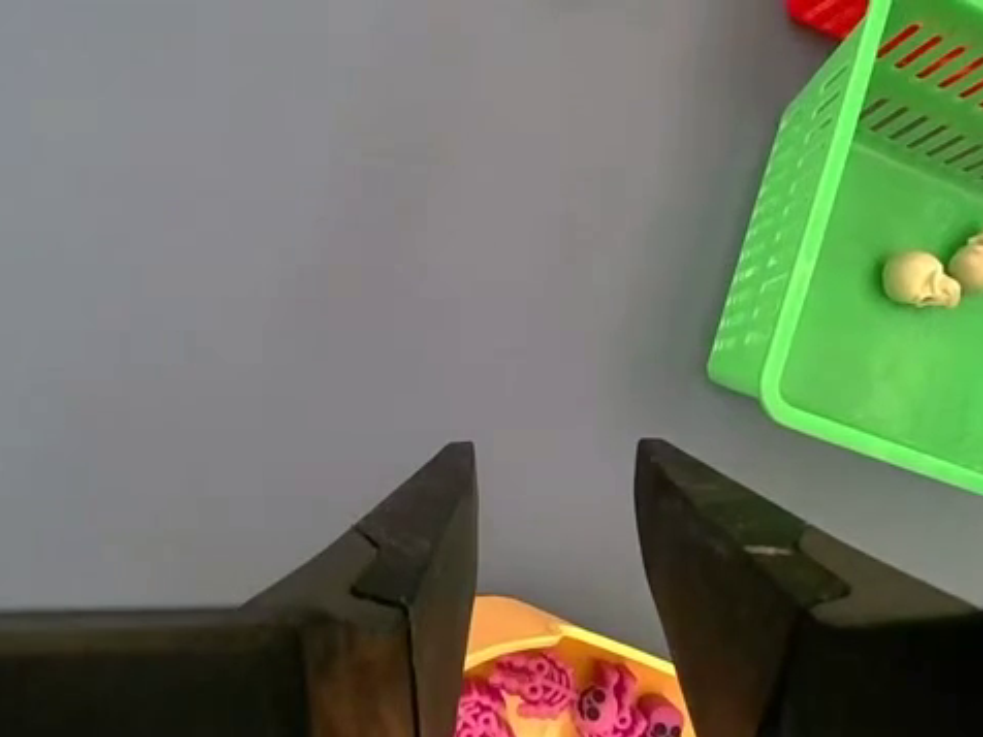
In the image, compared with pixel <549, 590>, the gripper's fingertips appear higher.
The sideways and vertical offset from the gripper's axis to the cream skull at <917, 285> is 12 centimeters to the right and 1 centimeter up.
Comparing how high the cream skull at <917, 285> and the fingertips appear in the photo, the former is higher.
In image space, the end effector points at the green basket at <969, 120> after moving up.
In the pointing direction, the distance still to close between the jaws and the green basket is 11 centimeters.
